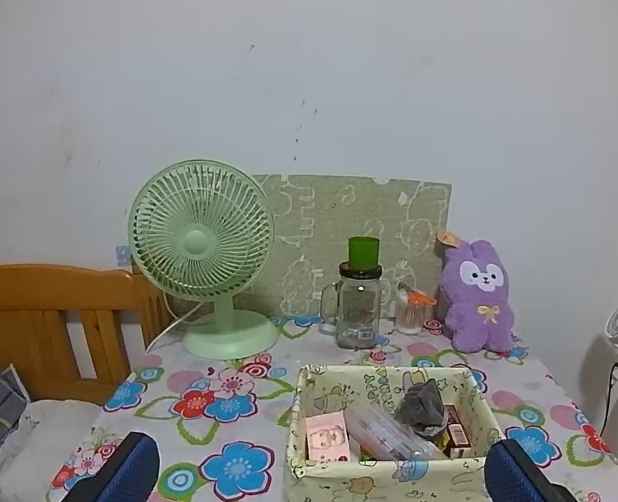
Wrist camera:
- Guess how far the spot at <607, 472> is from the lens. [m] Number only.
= 0.320
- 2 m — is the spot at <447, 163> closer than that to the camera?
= Yep.
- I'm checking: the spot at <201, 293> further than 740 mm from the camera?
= Nope.
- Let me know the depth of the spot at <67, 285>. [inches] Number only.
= 29.8
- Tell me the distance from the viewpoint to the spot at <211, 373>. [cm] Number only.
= 57.3
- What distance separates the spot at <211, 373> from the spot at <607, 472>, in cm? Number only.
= 58.6
